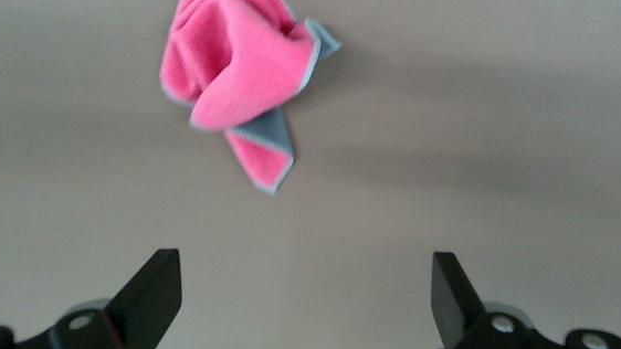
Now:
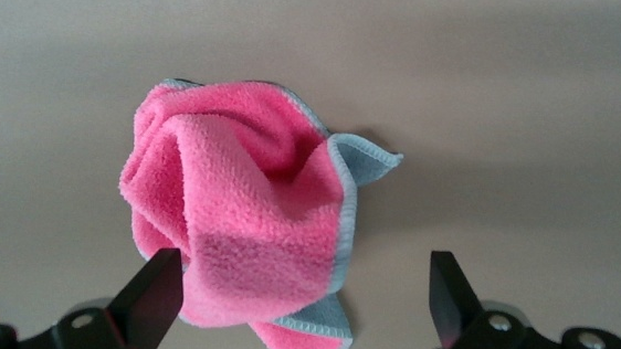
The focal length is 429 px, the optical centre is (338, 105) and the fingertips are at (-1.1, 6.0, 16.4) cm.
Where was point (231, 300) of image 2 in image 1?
[248, 85]
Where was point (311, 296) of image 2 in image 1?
[291, 86]
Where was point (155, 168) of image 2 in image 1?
[198, 22]
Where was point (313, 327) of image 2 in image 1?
[272, 142]
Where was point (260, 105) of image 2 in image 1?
out of view
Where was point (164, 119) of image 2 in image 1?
out of view
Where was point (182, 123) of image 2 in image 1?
out of view
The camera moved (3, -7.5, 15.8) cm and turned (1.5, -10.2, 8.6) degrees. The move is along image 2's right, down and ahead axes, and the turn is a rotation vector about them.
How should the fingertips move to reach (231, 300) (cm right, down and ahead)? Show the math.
In image 1: (248, 85)
Lens distortion: small
Corrected for the turn = (248, 85) rotated by (-1.5, 10.2, -8.6) degrees = (324, 104)
Shift in y = 104 − 300 = -196 px
Pixels from centre = 104 − 105 = -1 px
Depth = (focal length × move down − pixels from centre × move ahead) ÷ shift = (429 × (-7.5) − (-1) × 15.8) ÷ (-196) = (-3217.5 − (-15.8)) ÷ (-196) = -3201.7 ÷ (-196) = 16.3 cm
Right of the camera = (x − centre x) × depth ÷ focal length = (231 − 338) × 16.3 ÷ 429 = -4.1 cm
Down from the camera = (y − centre y) × depth ÷ focal length = (300 − 105) × 16.3 ÷ 429 = 7.4 cm
From the fingertips = (right, down, depth) − fingertips = (-4.1, 7.4, 16.3) − (-1.1, 6.0, 16.4) = (-3.0, 1.4, -0.1) cm
Between the fingers? maybe
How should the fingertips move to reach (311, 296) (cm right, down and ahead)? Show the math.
In image 1: (291, 86)
Lens distortion: small
Corrected for the turn = (291, 86) rotated by (-1.5, 10.2, -8.6) degrees = (366, 99)
Shift in y = 99 − 296 = -197 px
Pixels from centre = 99 − 105 = -6 px
Depth = (focal length × move down − pixels from centre × move ahead) ÷ shift = (429 × (-7.5) − (-6) × 15.8) ÷ (-197) = (-3217.5 − (-94.8)) ÷ (-197) = -3122.7 ÷ (-197) = 15.9 cm
Right of the camera = (x − centre x) × depth ÷ focal length = (311 − 338) × 15.9 ÷ 429 = -1.0 cm
Down from the camera = (y − centre y) × depth ÷ focal length = (296 − 105) × 15.9 ÷ 429 = 7.1 cm
From the fingertips = (right, down, depth) − fingertips = (-1.0, 7.1, 15.9) − (-1.1, 6.0, 16.4) = (0.1, 1.1, -0.5) cm
Between the fingers? maybe
